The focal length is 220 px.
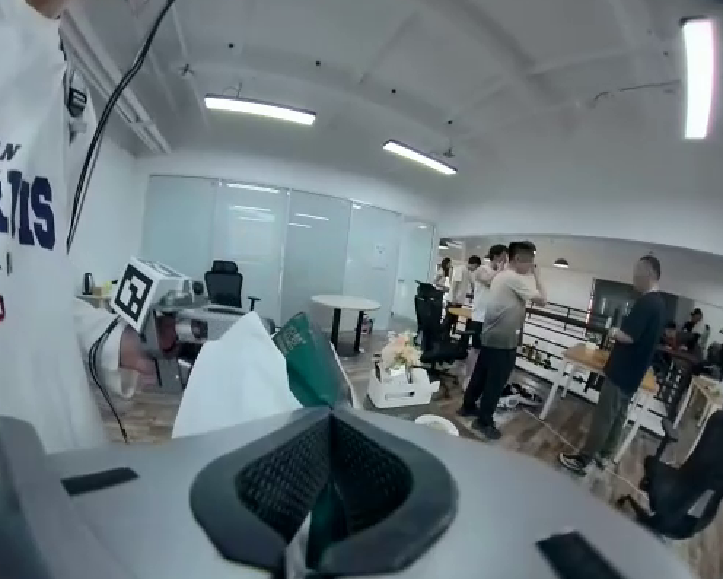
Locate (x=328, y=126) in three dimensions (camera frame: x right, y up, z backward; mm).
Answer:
(-501, 2836, -3325)

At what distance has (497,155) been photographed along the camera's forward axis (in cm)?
360.0

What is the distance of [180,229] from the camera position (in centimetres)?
267.6

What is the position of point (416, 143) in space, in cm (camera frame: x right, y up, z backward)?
(102.1, 260.9, -357.6)

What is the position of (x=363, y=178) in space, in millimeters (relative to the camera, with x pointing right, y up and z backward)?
(70, 2096, -3962)

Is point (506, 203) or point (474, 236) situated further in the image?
point (474, 236)

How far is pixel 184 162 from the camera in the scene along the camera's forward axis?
99.56 inches

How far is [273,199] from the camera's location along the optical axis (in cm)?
329.2

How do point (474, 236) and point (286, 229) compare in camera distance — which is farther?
point (474, 236)

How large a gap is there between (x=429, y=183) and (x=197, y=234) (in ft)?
15.327

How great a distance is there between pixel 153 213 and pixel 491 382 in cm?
478.2

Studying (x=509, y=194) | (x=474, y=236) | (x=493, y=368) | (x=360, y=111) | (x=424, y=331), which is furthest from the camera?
(x=474, y=236)

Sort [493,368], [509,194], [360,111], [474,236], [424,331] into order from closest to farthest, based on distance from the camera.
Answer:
[493,368] → [424,331] → [360,111] → [509,194] → [474,236]

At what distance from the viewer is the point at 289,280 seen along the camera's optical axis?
3589 mm

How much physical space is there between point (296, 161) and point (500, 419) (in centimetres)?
454.3

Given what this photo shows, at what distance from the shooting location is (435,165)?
3018 millimetres

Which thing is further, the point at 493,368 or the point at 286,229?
the point at 286,229

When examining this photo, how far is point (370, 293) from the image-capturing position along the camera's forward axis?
4391 millimetres

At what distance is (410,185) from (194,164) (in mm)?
4025

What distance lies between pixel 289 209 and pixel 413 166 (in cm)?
278.6

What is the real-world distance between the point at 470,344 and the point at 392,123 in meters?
3.452

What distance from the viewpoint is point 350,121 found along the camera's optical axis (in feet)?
10.344

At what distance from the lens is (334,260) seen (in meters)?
3.918
